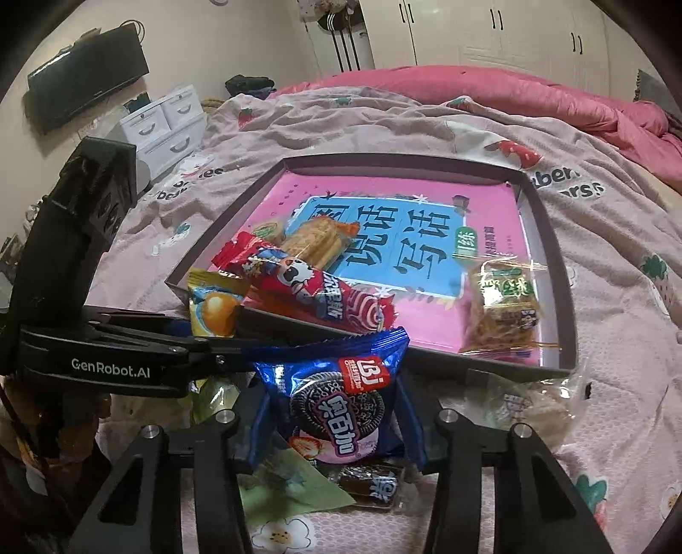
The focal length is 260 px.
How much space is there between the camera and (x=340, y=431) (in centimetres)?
10.0

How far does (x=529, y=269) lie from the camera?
13.0 cm

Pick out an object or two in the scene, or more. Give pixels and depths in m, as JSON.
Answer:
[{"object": "blue cookie packet", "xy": [339, 401], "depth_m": 0.098}, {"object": "tray", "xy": [554, 273], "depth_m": 0.139}]

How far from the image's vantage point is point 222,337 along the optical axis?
12.6cm

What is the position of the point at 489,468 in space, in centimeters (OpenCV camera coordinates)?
(7.8, 8.8, 9.7)

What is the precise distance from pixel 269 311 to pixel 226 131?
2.198 ft

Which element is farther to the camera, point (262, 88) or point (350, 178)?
point (262, 88)

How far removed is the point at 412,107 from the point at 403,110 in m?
0.06

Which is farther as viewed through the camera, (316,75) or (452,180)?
(316,75)

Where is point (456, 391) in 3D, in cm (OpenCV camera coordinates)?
(6.7, 5.3, 13.0)

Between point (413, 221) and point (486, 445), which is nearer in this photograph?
point (486, 445)

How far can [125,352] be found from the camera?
0.07m

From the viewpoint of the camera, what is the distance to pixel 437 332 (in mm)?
154

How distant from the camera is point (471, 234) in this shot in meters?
0.20

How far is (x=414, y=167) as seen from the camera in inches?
10.37

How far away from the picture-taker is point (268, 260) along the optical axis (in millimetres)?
131

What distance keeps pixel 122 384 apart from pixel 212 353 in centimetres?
4.4

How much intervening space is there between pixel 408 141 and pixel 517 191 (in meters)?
0.19
